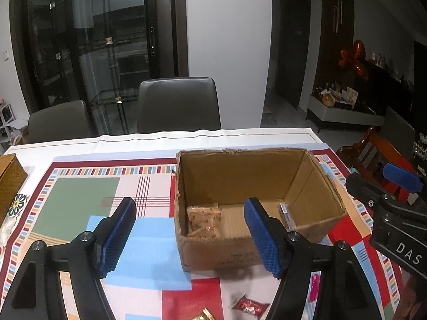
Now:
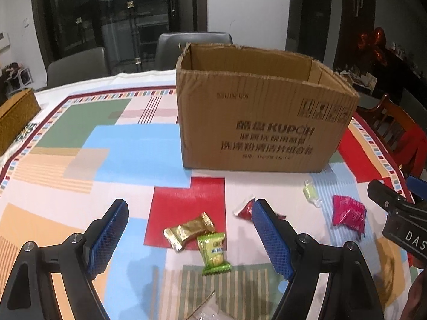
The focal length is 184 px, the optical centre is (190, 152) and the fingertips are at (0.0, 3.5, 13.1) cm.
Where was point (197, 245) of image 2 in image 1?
out of view
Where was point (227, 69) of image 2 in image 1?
[219, 176]
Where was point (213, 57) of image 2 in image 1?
[205, 164]
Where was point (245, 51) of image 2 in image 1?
[238, 155]
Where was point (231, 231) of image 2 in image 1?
out of view
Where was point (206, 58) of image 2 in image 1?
[198, 166]
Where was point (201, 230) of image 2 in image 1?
out of view
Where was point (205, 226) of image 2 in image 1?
[207, 319]
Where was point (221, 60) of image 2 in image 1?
[213, 164]
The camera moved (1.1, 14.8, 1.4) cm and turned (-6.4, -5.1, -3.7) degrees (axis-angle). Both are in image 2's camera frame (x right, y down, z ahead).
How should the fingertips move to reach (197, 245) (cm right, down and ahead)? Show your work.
Same point in image 1: out of view, so can't triangulate
Depth ≈ 19.1 cm
Right of the camera ≈ 0.8 cm
Down from the camera ≈ 10.7 cm
Offset = (right, down, depth) - fingertips = (0.8, 10.7, 19.1) - (0.0, 3.5, 13.1) = (0.8, 7.2, 6.0) cm
Between the fingers? no
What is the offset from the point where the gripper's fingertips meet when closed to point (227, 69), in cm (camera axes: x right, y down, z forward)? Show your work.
Same point in image 1: (219, 176)
Lens distortion: too large to triangulate
Depth ≈ 29.4 cm
Right of the camera ≈ 6.5 cm
Down from the camera ≈ -14.5 cm
Offset = (right, down, depth) - fingertips = (6.5, -14.5, 29.4) - (0.0, 3.5, 13.1) = (6.5, -18.0, 16.3) cm
Between the fingers? no
